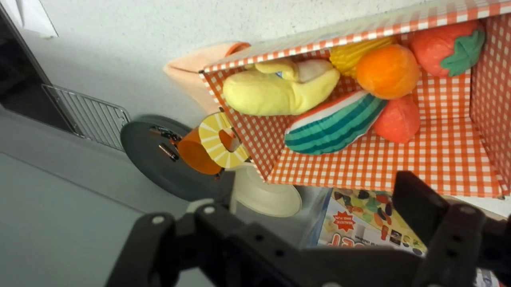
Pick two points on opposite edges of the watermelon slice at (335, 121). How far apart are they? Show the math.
Real span ≈ 5.0 cm
Endpoints: (327, 104), (347, 145)
Span in the image = sqrt((347 - 327)^2 + (145 - 104)^2) = 46 px
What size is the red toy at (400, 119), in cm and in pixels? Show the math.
Real span ≈ 5.0 cm
Endpoints: (388, 140), (412, 100)
Span in the image = sqrt((412 - 388)^2 + (140 - 100)^2) = 47 px
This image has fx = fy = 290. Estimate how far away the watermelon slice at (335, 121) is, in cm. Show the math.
Depth = focal length * real span / span in the image = 290 * 5.0 / 46 = 31.5 cm
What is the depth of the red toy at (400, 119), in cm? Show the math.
Depth = focal length * real span / span in the image = 290 * 5.0 / 47 = 30.9 cm
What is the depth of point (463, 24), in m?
0.24
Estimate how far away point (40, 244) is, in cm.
64.7
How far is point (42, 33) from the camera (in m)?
0.53
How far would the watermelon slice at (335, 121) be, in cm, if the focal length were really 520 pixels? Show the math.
Depth = focal length * real span / span in the image = 520 * 5.0 / 46 = 56.5 cm
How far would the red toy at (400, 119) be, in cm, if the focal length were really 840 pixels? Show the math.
Depth = focal length * real span / span in the image = 840 * 5.0 / 47 = 89.4 cm
